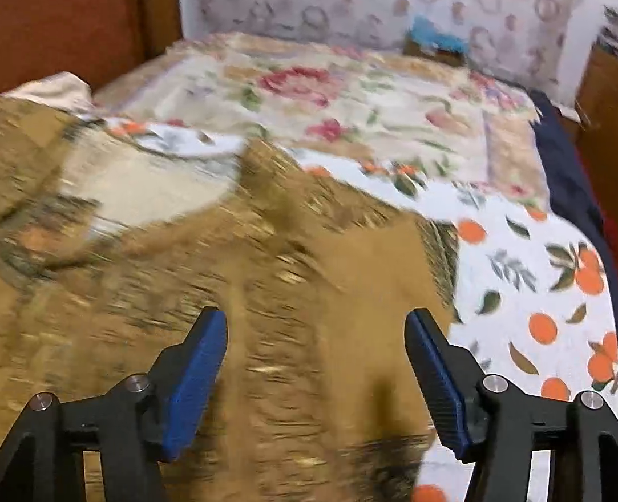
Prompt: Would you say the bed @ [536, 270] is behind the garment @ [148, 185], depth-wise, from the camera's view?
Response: No.

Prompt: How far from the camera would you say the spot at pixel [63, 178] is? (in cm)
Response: 24.5 centimetres.

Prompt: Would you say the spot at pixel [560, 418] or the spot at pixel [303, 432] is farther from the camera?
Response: The spot at pixel [303, 432].

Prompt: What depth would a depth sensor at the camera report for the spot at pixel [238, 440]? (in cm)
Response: 13.5 centimetres.

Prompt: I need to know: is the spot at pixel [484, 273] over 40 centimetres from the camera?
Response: No.

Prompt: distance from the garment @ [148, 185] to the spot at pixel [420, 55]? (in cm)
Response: 165.0 centimetres.

